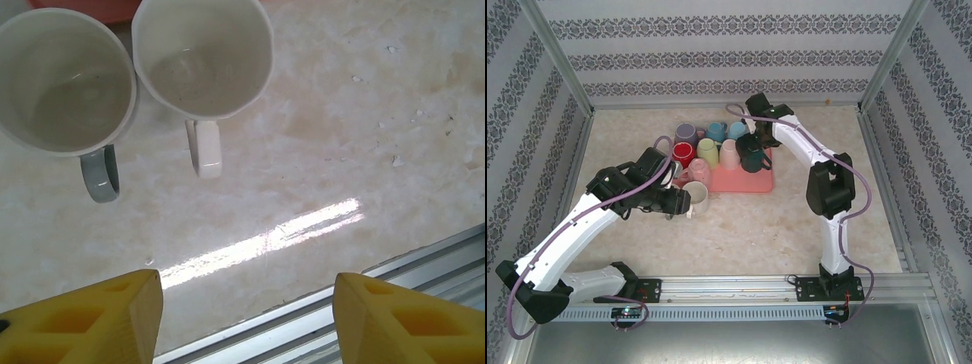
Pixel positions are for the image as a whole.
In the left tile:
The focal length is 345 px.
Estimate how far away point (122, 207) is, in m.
0.298
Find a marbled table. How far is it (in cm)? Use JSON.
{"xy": [391, 125], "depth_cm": 35.5}
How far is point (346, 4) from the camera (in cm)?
33.5
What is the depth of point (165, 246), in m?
0.309
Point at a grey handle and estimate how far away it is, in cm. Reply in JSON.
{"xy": [99, 177], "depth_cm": 21.0}
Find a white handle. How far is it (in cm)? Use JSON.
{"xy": [208, 150], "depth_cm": 21.1}
